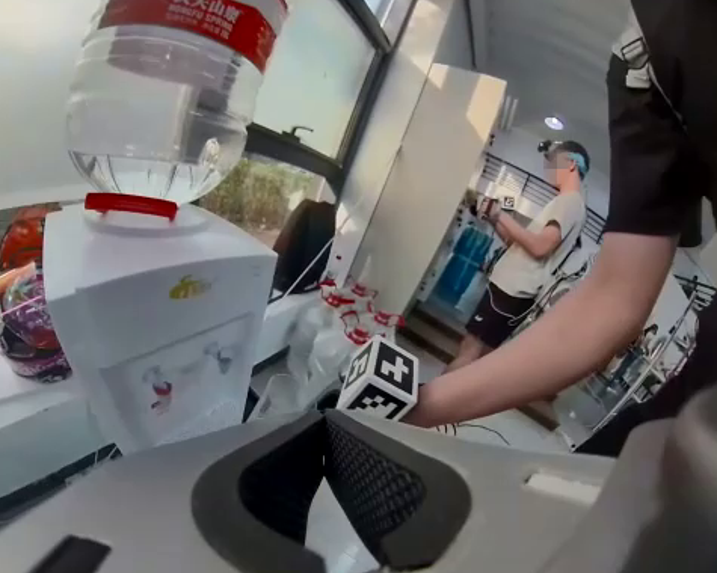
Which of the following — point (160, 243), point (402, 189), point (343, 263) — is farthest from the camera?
point (343, 263)

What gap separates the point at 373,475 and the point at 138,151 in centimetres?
31.2

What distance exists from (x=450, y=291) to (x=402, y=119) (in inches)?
91.76

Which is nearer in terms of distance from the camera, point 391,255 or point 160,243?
point 160,243

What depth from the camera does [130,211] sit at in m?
0.17

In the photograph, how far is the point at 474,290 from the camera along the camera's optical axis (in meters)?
2.88

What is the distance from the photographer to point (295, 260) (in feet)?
3.43

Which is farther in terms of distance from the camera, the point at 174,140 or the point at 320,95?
the point at 320,95

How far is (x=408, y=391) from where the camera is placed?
0.23 metres

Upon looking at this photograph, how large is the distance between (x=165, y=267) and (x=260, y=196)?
1035 millimetres

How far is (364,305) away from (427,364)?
1184mm

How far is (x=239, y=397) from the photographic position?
1.521 feet

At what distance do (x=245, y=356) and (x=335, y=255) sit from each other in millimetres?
1015

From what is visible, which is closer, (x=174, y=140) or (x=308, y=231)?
(x=174, y=140)

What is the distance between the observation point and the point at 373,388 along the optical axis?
0.22 metres

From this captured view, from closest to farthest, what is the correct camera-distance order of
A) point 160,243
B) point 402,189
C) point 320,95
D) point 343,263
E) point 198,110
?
point 198,110 < point 160,243 < point 320,95 < point 402,189 < point 343,263

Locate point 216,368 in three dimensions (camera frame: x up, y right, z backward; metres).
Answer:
(-0.154, -0.260, -0.356)

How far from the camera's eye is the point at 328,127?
1.08m

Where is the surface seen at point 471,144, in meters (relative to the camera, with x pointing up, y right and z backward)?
(0.732, 0.601, -1.036)

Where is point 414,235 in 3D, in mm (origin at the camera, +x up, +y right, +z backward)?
(281, 313, -1255)

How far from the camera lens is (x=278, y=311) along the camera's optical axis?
97.8 centimetres

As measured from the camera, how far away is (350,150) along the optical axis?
126.4 cm

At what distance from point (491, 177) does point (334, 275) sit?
6.69 metres
